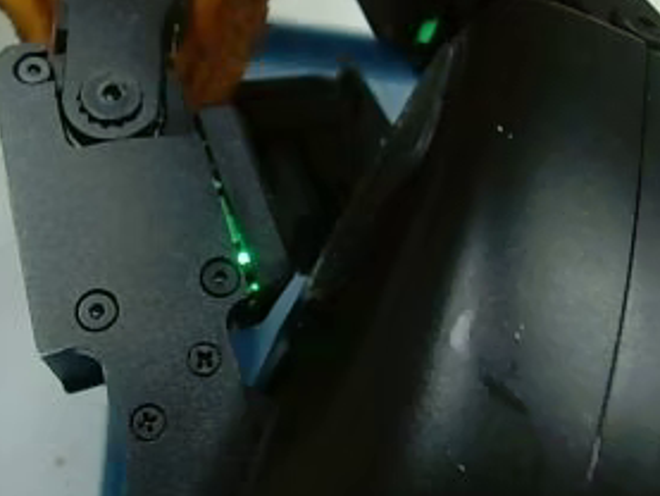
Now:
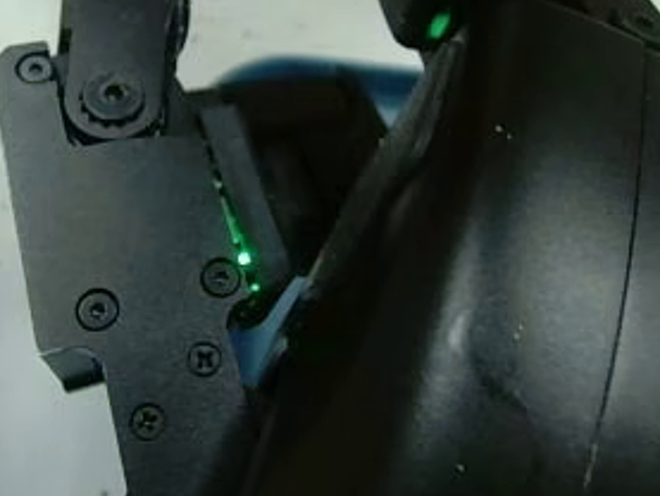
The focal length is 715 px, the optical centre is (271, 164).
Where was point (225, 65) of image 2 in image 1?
hidden
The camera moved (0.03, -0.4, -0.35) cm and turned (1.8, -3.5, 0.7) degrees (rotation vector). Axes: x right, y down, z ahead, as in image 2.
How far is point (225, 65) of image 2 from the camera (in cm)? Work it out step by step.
In image 1: hidden, so can't triangulate
Estimated depth ~ 20.9 cm
